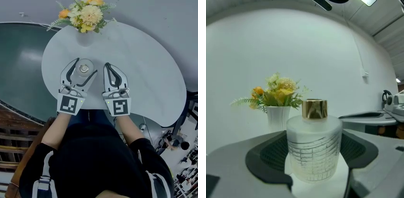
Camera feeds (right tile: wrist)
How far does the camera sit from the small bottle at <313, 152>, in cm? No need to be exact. 6 cm
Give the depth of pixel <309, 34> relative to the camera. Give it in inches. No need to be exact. 20 in
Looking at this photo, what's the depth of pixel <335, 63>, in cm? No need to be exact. 52 cm
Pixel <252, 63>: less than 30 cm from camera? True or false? False
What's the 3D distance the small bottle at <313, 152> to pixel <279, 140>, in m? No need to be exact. 0.04 m
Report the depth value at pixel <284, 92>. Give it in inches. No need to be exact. 7 in
